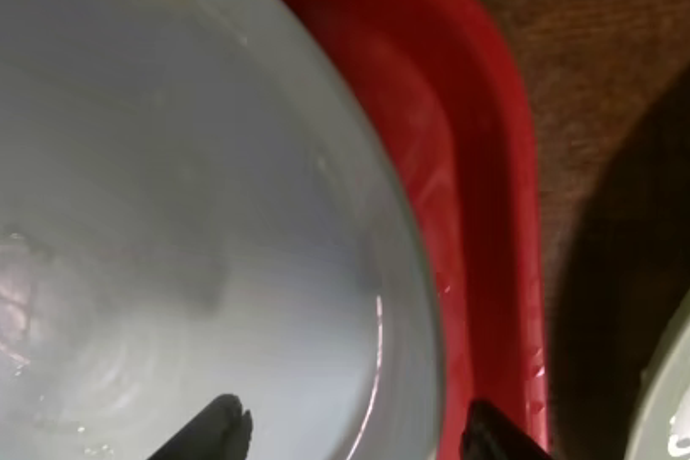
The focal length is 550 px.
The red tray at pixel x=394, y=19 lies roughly 2.9 in from the fingertips.
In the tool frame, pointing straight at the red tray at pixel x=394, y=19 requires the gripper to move up.
